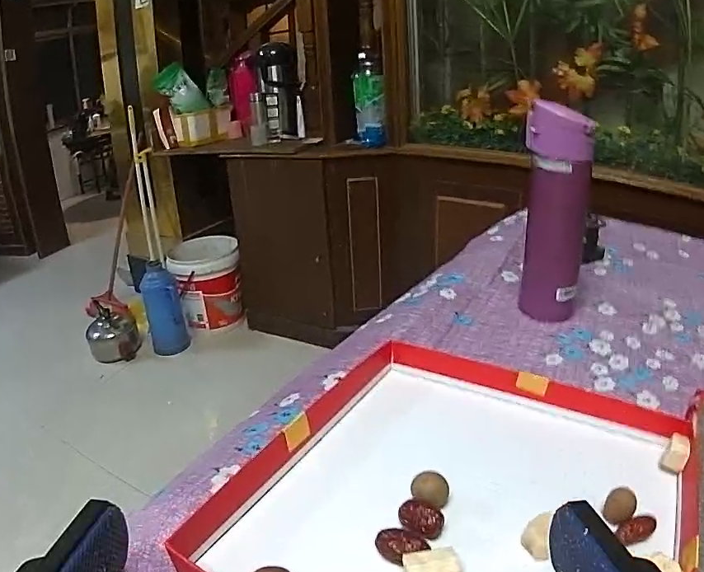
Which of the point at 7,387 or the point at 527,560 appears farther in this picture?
the point at 7,387

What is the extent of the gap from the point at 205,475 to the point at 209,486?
0.014 metres

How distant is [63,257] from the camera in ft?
10.236

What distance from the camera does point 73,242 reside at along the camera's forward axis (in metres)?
3.429

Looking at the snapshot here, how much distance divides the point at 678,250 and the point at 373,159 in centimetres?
108.7

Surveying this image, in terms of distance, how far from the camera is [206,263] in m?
1.951

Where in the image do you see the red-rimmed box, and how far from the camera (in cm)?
(283, 442), 31.1 cm

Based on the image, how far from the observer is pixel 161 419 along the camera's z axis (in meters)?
1.547

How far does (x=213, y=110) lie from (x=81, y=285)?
139.0cm

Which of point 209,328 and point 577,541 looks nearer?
point 577,541

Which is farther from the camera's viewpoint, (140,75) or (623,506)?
(140,75)

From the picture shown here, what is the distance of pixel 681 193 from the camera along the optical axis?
1.216 meters

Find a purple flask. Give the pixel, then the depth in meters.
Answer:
[556,210], 0.471 meters

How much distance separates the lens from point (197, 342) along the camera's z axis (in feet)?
6.544

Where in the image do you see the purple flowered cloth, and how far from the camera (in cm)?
(659, 324), 50.2 cm

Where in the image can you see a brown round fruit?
(428, 489)

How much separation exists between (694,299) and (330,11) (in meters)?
1.464

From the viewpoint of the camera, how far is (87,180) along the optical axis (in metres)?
4.367

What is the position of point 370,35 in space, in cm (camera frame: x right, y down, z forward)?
(6.9, -89.9, 166.1)

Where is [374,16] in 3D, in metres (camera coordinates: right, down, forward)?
(0.081, -0.928, 1.568)

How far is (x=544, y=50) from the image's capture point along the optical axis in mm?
1353
